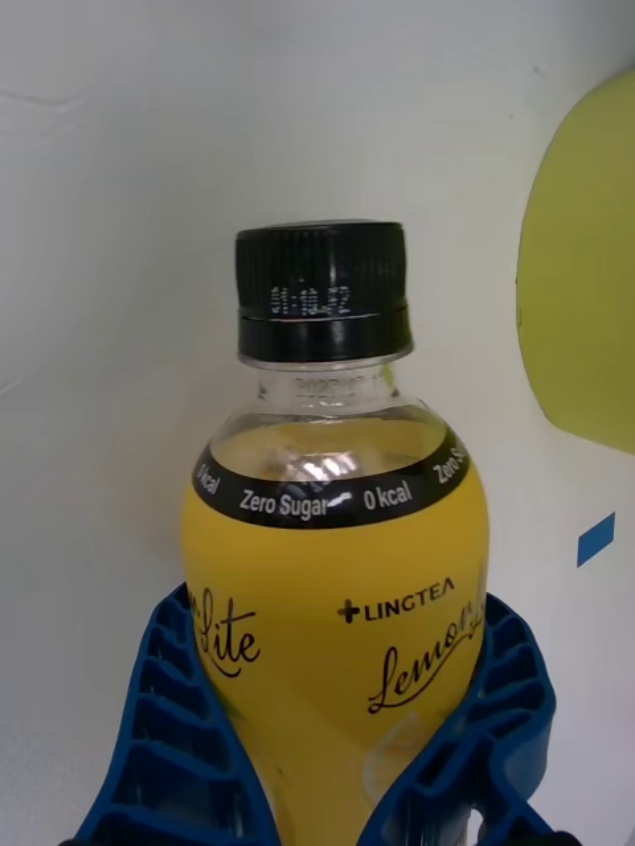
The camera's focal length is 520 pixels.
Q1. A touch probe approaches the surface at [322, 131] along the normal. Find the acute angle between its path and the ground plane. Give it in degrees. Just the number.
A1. 90

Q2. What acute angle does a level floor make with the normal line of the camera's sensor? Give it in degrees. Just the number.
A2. 53

